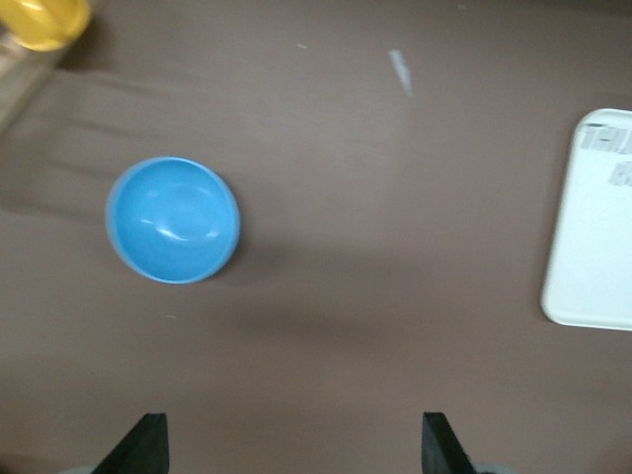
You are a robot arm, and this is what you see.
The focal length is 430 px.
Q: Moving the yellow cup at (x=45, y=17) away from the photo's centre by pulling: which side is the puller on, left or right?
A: left
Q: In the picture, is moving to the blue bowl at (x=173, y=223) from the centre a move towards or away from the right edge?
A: away from
